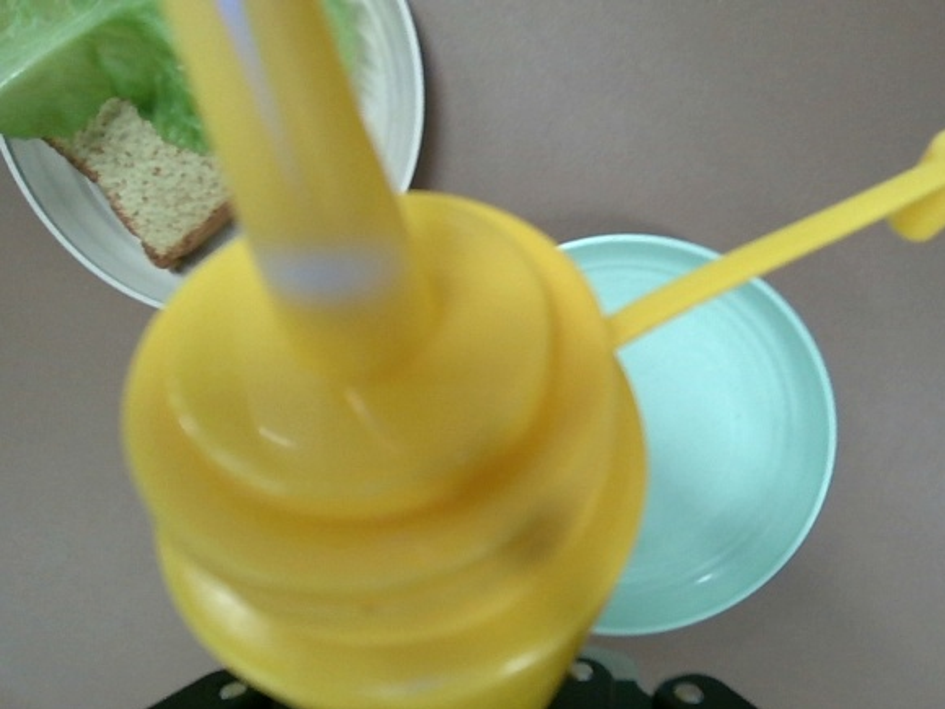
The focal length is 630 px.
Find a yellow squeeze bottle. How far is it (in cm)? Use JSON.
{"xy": [385, 449], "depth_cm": 6.4}
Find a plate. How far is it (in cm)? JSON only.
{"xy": [62, 196], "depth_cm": 29.3}
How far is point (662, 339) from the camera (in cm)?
30.6
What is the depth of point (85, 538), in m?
0.36
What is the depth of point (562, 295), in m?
0.08
